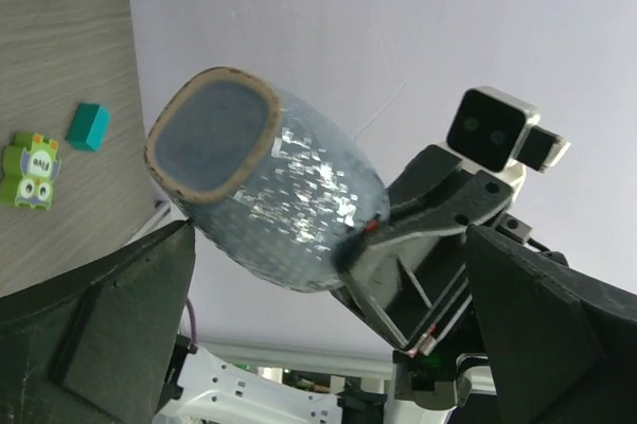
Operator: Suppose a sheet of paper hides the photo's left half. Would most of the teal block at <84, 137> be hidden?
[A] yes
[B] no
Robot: A
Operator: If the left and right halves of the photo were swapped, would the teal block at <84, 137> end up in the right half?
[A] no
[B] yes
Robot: B
